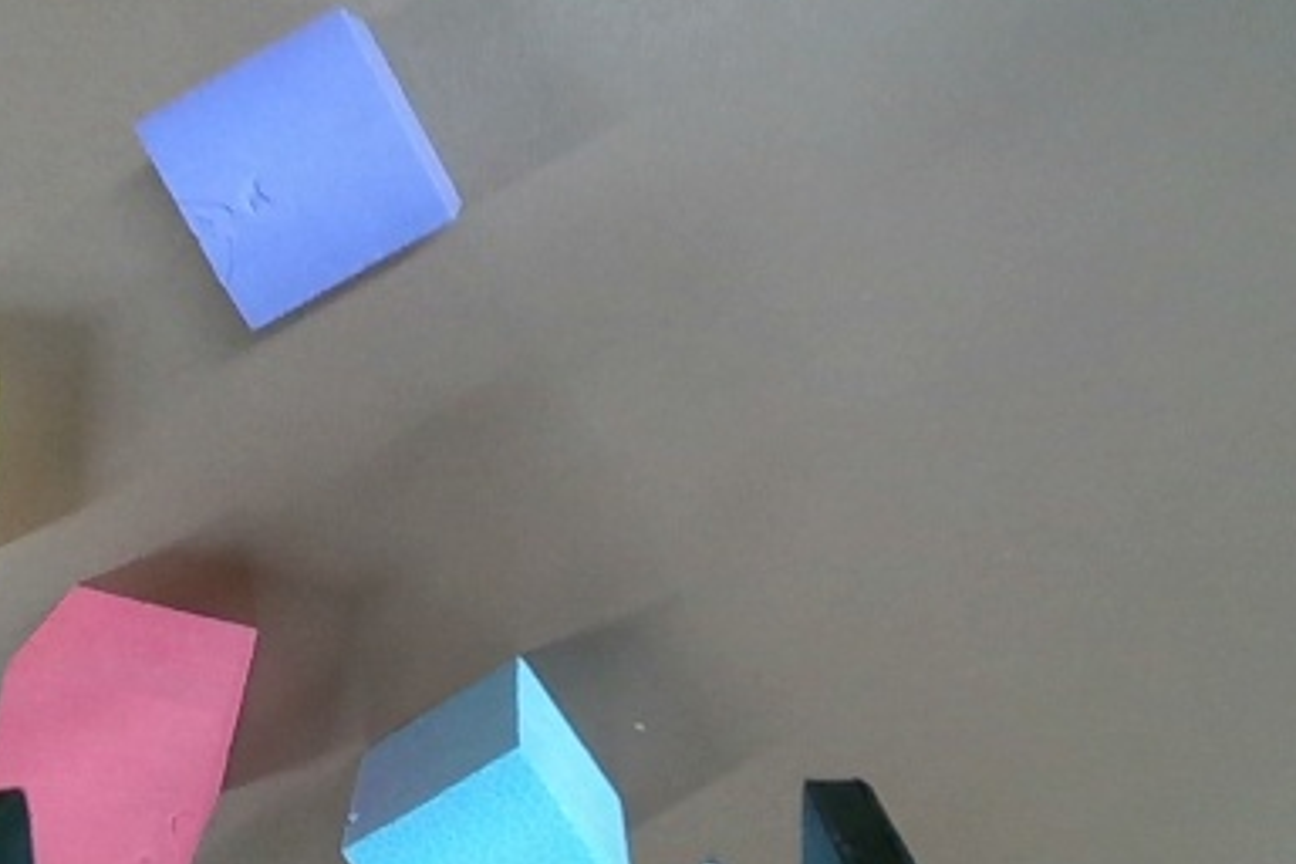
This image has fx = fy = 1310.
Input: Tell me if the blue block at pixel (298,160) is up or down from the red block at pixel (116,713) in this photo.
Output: up
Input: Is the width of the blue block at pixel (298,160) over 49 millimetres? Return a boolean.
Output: true
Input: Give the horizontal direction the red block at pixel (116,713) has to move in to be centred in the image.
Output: right
